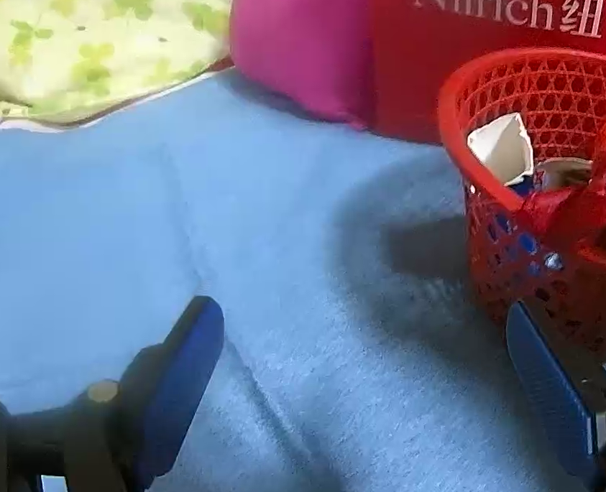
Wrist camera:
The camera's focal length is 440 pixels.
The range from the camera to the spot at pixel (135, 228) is 421 millimetres.
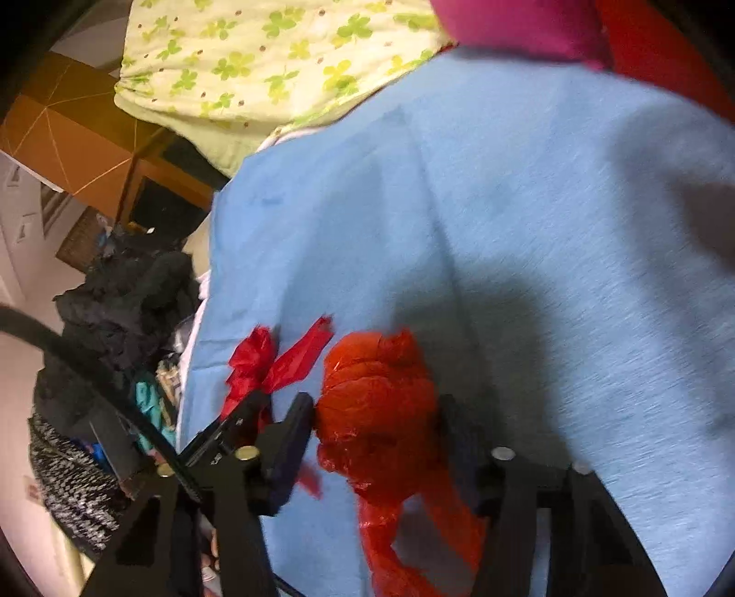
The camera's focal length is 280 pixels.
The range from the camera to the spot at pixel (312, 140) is 475 millimetres.
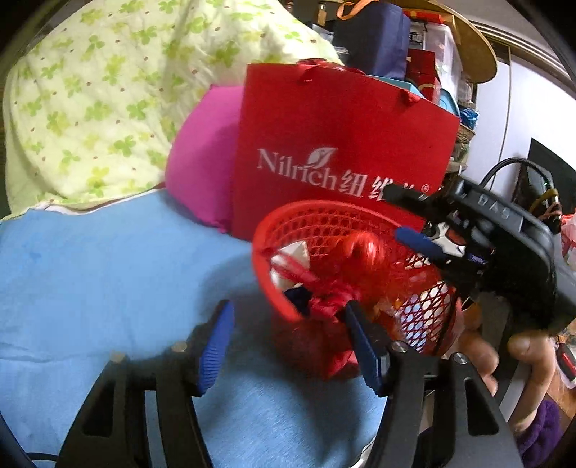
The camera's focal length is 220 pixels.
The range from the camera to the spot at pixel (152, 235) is 407 millimetres.
